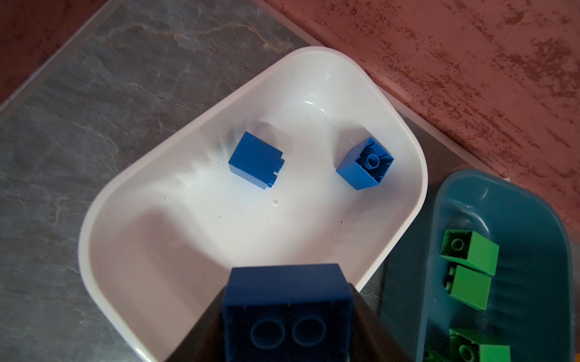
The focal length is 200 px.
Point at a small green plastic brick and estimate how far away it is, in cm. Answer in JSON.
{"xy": [468, 249], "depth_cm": 21.6}
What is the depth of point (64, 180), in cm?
17.6
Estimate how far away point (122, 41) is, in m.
0.204
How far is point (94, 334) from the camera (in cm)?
16.5
